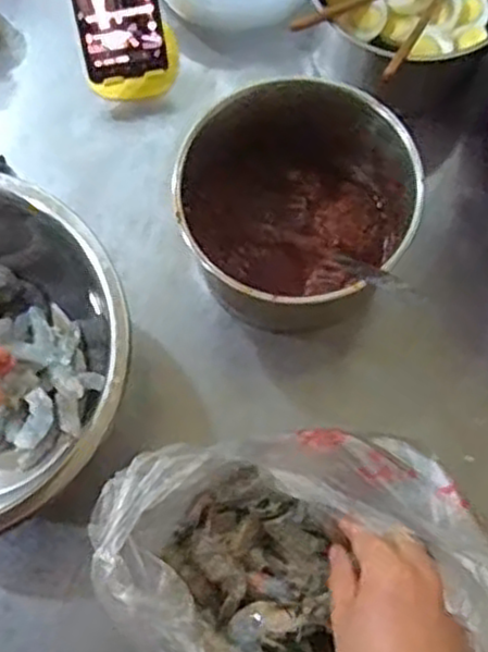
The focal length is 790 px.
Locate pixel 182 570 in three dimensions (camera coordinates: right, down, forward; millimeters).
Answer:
(-47, 185, 584)

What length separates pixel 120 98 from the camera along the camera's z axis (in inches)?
30.35

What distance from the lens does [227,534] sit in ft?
1.918

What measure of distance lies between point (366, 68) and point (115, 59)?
232mm

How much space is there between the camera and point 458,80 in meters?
0.770

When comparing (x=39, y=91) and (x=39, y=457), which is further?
(x=39, y=91)

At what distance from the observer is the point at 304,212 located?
2.373 ft

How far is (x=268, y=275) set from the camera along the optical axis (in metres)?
0.703

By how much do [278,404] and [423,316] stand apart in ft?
0.510

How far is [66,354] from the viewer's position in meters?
0.671

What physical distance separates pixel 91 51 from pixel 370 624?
1.794 feet

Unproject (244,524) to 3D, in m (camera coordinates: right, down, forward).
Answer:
(0.000, 0.148, 0.582)

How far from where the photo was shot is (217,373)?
695 mm

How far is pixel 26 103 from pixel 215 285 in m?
0.264

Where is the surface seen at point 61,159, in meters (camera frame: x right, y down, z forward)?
(-0.175, -0.157, 0.768)

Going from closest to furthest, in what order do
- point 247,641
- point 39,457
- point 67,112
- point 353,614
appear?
point 353,614
point 247,641
point 39,457
point 67,112

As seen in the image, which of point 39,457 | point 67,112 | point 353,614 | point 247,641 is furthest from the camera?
point 67,112

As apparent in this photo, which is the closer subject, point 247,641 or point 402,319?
point 247,641

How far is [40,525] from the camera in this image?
64.6 centimetres

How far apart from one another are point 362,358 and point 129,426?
21.2 centimetres

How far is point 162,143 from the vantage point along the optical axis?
767 mm

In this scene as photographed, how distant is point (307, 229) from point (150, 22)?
0.764 ft

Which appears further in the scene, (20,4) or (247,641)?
(20,4)
